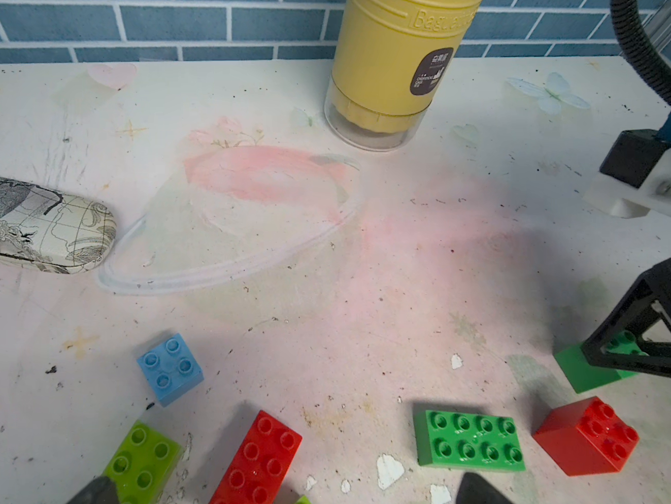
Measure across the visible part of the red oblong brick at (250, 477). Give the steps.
True size ≈ 3.2 cm
Edge pixels: (229, 466), (278, 492)
Apparent size = √((278 − 229)² + (492 − 466)²) = 55 px
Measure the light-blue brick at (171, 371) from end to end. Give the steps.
True size ≈ 3.5 cm
Edge pixels: (155, 346), (184, 392)
Apparent size = √((184 − 155)² + (392 − 346)²) = 54 px
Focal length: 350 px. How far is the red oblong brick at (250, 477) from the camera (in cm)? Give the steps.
Distance = focal length × true size / apparent size = 350 × 3.2 / 55 = 20.4 cm
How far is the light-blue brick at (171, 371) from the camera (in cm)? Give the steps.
Distance = focal length × true size / apparent size = 350 × 3.5 / 54 = 22.7 cm
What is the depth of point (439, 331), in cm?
28.8
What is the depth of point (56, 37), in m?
0.405
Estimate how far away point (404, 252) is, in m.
0.324
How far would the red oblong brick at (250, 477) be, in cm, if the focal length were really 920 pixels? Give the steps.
Distance = focal length × true size / apparent size = 920 × 3.2 / 55 = 53.5 cm
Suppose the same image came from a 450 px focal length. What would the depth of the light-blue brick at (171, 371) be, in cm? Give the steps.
Distance = focal length × true size / apparent size = 450 × 3.5 / 54 = 29.2 cm
